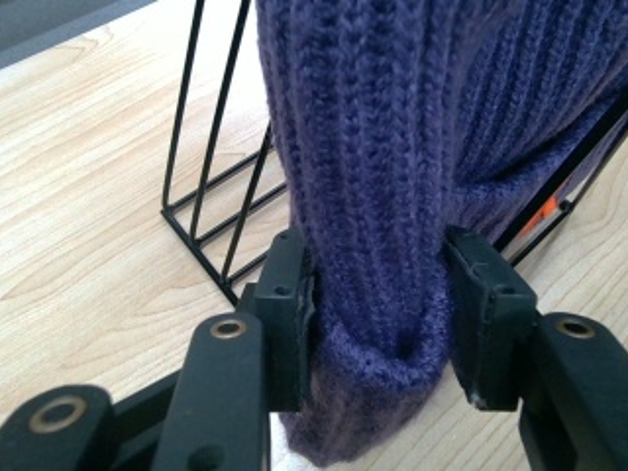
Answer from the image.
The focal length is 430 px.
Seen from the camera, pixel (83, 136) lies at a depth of 0.287 meters.
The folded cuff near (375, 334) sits 0.071 meters from the camera.
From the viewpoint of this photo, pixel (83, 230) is 0.250 meters away.
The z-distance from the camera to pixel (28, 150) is 0.281 meters.
